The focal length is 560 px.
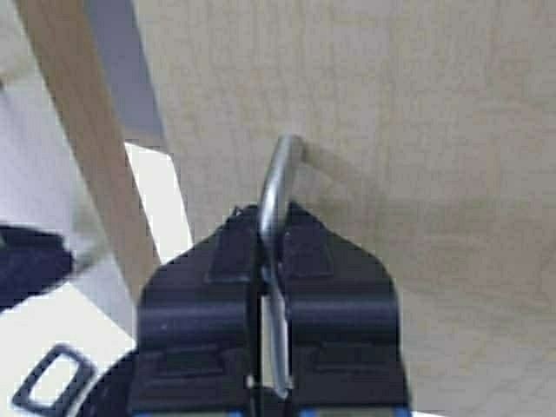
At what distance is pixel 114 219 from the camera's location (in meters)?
0.247
